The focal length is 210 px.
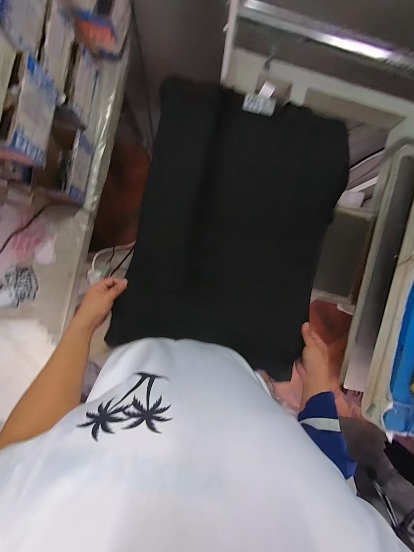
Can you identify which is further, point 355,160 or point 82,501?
point 355,160

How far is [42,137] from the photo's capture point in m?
0.381

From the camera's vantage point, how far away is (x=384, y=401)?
37.9 cm

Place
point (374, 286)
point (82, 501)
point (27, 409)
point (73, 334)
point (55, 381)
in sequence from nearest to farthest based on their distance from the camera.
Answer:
1. point (82, 501)
2. point (27, 409)
3. point (55, 381)
4. point (73, 334)
5. point (374, 286)

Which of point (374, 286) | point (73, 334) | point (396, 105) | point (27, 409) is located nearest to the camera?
point (27, 409)

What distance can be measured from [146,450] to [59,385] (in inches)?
11.15

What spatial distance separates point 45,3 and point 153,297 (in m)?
0.594

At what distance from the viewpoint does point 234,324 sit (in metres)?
0.496

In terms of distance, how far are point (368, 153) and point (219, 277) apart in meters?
0.886

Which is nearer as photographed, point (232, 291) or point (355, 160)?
point (232, 291)

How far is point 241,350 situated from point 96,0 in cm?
82.3

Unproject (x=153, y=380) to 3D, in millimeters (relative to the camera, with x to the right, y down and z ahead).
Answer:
(-65, 127, 254)

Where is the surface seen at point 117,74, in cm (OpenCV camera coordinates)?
(-23.3, -52.7, 54.8)

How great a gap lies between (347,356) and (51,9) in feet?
3.206

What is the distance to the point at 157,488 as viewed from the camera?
15.3 cm

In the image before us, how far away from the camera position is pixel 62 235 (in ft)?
1.873

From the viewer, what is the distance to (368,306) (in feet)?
1.639

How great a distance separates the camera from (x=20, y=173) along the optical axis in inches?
18.24

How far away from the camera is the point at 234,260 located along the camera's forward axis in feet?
1.637

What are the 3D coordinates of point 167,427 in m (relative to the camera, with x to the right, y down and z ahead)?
(-0.036, 0.140, 0.194)

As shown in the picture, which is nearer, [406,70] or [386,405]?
[386,405]

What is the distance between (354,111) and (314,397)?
83.5cm

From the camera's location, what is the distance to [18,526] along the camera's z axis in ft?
0.430
